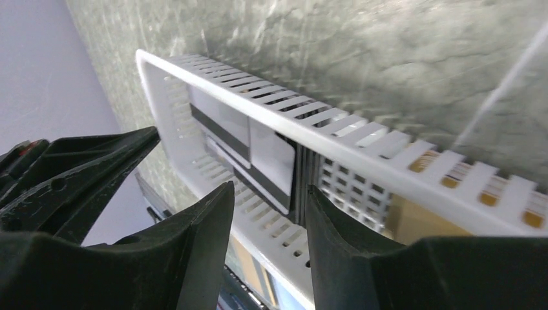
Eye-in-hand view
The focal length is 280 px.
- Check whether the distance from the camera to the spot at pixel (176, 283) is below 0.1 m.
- yes
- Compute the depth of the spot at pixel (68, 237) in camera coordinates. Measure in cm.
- The depth is 18.9 cm.
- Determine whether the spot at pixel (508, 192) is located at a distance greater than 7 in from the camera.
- no
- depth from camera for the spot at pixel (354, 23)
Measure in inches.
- Approximately 4.3 in.
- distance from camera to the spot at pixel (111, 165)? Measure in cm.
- The camera is 21.0 cm from the spot at pixel (111, 165).
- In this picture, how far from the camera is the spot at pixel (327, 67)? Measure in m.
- 0.127 m.
